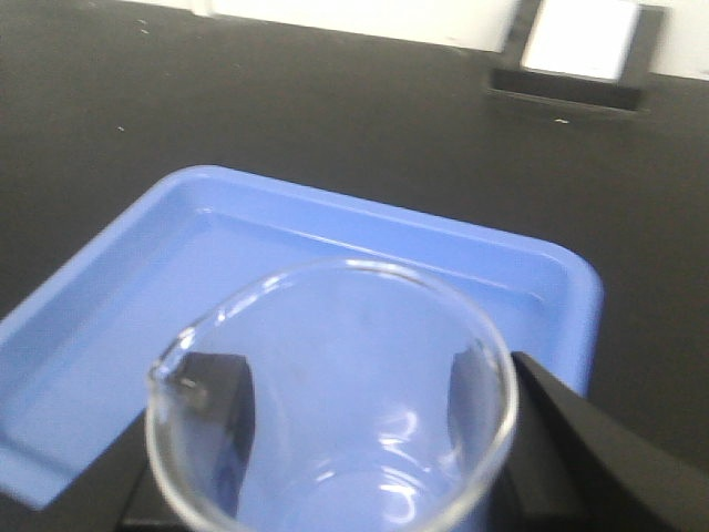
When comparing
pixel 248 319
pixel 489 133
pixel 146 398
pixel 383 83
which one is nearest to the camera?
pixel 248 319

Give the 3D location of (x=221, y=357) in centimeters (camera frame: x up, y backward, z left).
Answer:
(-2.1, -10.7, 2.6)

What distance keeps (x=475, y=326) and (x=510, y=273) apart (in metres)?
0.270

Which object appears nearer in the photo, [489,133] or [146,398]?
[146,398]

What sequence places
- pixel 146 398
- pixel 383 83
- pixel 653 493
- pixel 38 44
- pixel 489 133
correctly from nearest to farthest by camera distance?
pixel 653 493
pixel 146 398
pixel 489 133
pixel 383 83
pixel 38 44

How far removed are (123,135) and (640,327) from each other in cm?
48.1

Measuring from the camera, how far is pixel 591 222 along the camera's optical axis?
41.9 centimetres

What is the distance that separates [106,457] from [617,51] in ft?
1.911

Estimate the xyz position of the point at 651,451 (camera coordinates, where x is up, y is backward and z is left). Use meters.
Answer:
(-0.028, -0.077, -0.042)

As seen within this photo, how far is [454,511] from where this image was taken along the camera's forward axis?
0.076 meters

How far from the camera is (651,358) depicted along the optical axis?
329 mm

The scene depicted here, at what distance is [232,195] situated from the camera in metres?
0.429

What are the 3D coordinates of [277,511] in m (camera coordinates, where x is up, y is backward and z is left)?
(-0.057, -0.120, 0.017)

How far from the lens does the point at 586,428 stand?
3.24 inches

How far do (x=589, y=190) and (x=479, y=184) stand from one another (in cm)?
8.8

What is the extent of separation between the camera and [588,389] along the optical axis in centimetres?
31.4

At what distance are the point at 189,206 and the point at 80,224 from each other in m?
0.089

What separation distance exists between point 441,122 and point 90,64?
44.2 cm

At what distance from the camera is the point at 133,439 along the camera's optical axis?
8.6 centimetres

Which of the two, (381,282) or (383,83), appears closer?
(381,282)

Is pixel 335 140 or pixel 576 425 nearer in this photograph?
pixel 576 425

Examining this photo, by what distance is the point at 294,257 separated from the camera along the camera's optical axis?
0.400 meters

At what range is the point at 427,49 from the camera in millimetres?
658
